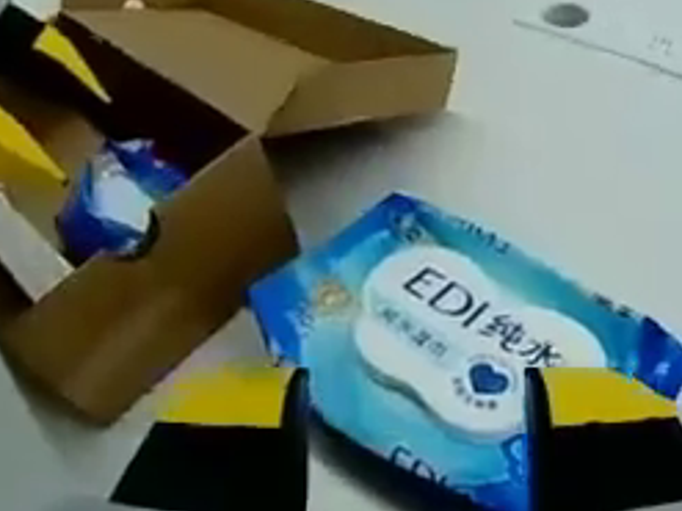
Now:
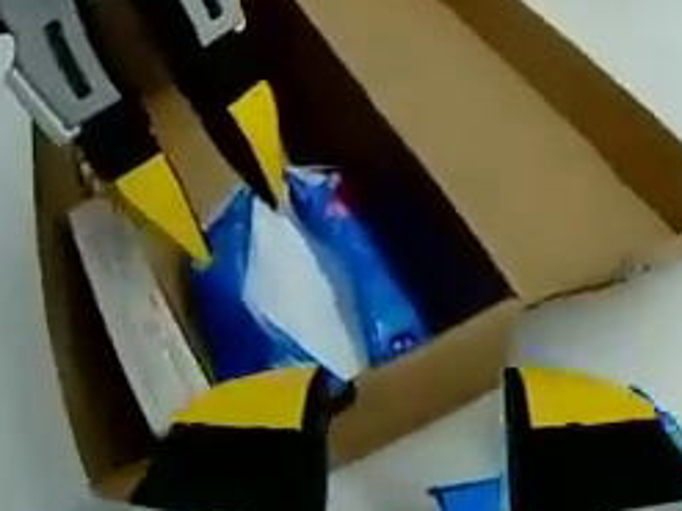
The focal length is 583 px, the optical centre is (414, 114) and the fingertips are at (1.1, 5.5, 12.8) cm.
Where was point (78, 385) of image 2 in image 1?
out of view
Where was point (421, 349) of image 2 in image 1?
[192, 179]
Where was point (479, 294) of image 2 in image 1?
[229, 142]
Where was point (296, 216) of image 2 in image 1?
[126, 170]
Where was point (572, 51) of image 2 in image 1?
[316, 6]
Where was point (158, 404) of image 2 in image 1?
[38, 288]
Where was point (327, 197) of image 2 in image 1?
[146, 157]
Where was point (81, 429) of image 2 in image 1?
out of view
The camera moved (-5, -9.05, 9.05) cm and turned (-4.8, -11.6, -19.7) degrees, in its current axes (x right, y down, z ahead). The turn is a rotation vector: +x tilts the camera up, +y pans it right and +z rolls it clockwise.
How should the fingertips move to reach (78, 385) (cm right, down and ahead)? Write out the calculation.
Match in image 1: out of view, so can't triangulate
Depth by eye ≈ 16.1 cm
Right of the camera ≈ -11.6 cm
Down from the camera ≈ 9.4 cm
From the fingertips = (right, down, depth) - fingertips = (-11.6, 9.4, 16.1) - (1.1, 5.5, 12.8) = (-12.7, 3.9, 3.3) cm
If I closed now, would that point be between the fingertips? no
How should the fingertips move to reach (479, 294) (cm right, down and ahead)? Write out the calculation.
Match in image 1: (229, 142)
Lens distortion: small
With the camera's turn undone = (229, 142) rotated by (4.8, 11.6, 19.7) degrees = (360, 52)
Shift in y = 52 - 294 = -242 px
Pixels from centre = 52 - 114 = -62 px
Depth = (focal length × move down - pixels from centre × move ahead) / shift = (583 × (-9.05) - (-62) × 9.05) / (-242) = (-5276.15 - (-561.1)) / (-242) = -4715.05 / (-242) = 19.5 cm
Right of the camera ≈ 2.2 cm
Down from the camera ≈ 6.2 cm
From the fingertips = (right, down, depth) - fingertips = (2.2, 6.2, 19.5) - (1.1, 5.5, 12.8) = (1.1, 0.7, 6.7) cm
If I closed now, would that point be between the fingertips? no
